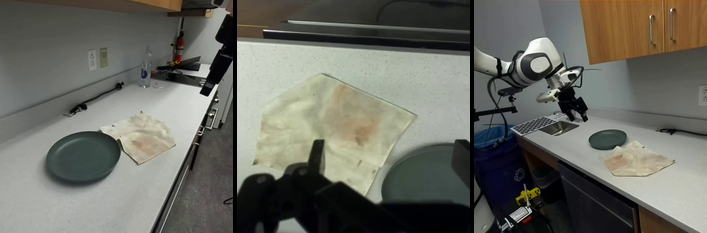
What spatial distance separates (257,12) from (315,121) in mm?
483

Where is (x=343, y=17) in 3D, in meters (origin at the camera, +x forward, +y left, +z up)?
(0.613, 0.027, 0.256)

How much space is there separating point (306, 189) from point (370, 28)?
1.564ft

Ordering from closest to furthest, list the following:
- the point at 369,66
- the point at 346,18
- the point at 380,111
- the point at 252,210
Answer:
the point at 252,210, the point at 369,66, the point at 380,111, the point at 346,18

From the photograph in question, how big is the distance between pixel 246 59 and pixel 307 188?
40.2cm

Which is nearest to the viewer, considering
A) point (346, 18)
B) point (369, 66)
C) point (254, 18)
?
point (369, 66)

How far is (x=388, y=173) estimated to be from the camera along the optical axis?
0.53 meters

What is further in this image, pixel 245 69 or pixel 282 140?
pixel 282 140

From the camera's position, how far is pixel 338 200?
0.289ft

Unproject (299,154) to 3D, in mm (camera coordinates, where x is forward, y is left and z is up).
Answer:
(555, 127, -91)

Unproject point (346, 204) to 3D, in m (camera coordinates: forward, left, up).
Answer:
(0.086, 0.003, -0.032)

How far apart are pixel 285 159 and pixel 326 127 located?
149mm

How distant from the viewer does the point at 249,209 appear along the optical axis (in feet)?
0.29

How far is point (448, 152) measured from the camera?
1.599 ft

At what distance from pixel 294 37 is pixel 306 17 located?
0.524 feet

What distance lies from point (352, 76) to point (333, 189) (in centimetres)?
35.6

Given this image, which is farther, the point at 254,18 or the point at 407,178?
the point at 254,18

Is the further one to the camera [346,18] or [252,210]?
[346,18]

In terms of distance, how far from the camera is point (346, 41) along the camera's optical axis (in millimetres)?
452

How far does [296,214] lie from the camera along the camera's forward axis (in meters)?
0.12

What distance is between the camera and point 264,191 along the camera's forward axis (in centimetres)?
9.8

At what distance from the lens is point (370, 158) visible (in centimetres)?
53.6

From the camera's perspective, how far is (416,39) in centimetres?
44.7
